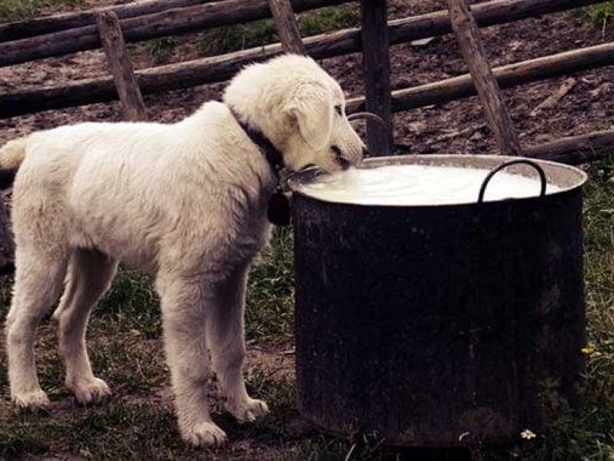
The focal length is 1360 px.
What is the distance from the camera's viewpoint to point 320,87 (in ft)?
17.5

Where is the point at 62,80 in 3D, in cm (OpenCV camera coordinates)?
(-206, -126, 1142)

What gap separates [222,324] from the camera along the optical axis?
5.90m

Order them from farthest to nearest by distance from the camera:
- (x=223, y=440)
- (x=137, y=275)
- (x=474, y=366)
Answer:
(x=137, y=275)
(x=223, y=440)
(x=474, y=366)

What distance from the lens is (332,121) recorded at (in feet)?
17.4

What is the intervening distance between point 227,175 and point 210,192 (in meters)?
0.10

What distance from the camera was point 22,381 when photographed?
627 cm

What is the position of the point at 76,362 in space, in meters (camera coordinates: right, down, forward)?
(-1.08, 0.62, 6.36)

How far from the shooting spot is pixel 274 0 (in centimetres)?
856

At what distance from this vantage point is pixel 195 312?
5.53 meters

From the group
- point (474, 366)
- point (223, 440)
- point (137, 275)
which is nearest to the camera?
point (474, 366)

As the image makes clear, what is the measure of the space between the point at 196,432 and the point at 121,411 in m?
0.51

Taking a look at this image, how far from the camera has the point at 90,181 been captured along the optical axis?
5823 mm

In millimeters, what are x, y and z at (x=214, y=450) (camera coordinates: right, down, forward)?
(-377, 901, 5564)

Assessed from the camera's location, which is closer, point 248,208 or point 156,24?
point 248,208

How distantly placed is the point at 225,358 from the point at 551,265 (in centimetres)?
171

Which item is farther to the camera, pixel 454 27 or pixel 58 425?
pixel 454 27

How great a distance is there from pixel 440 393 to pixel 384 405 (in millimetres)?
209

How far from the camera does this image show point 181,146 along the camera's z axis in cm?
563

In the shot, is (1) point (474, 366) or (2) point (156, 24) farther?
(2) point (156, 24)

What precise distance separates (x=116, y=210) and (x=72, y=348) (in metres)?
0.95

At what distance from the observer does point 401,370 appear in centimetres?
477

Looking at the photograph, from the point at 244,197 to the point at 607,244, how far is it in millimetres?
2704
